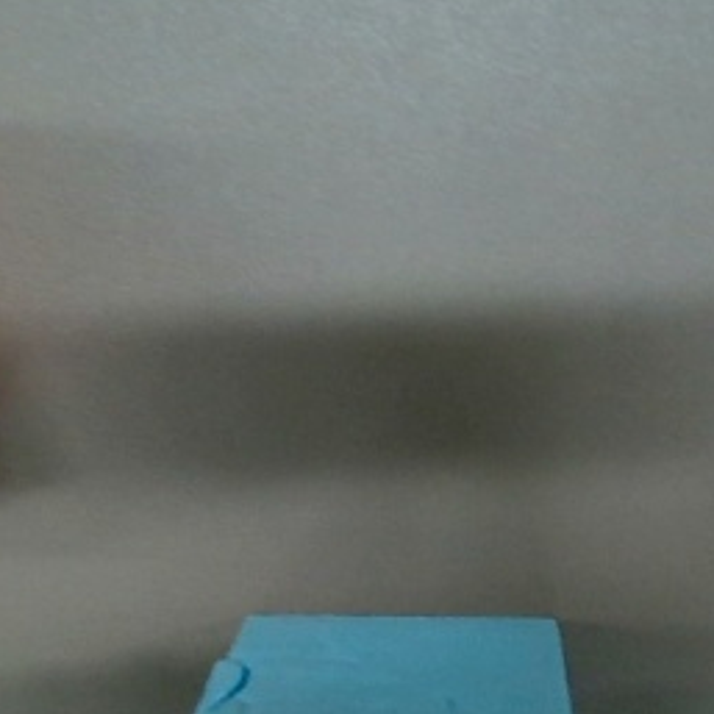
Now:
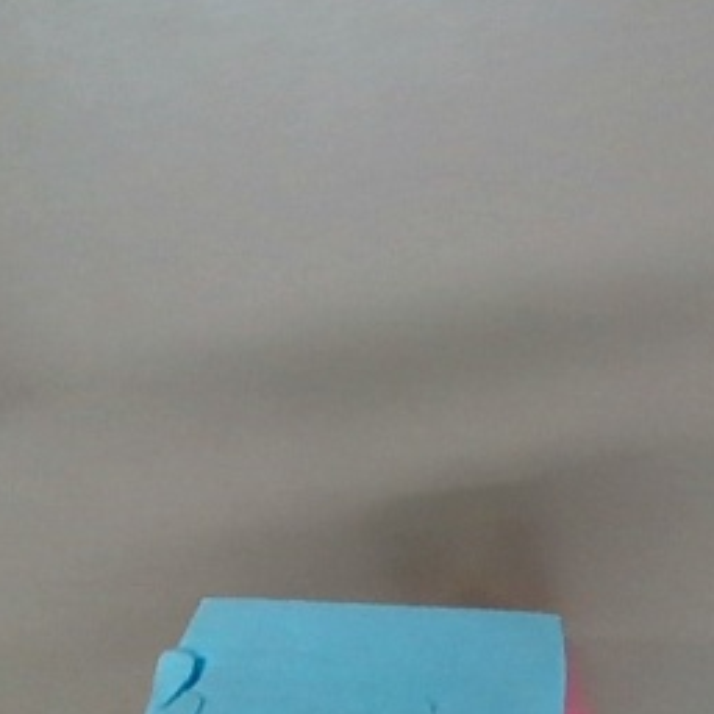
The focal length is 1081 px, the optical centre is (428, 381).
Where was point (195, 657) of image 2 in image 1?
moved
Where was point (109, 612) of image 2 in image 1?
out of view
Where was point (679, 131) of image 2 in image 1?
out of view
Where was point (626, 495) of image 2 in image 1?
out of view
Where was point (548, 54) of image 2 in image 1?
out of view
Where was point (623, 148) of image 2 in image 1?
out of view
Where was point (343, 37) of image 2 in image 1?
out of view
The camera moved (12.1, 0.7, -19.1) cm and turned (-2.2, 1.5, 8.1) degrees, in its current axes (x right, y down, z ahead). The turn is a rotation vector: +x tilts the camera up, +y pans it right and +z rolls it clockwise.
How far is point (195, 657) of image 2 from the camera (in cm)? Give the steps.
In image 1: it moved, so can't triangulate
Estimated depth ~ 16.4 cm
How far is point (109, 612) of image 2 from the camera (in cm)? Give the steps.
In image 1: out of view, so can't triangulate
Estimated depth ~ 41.3 cm
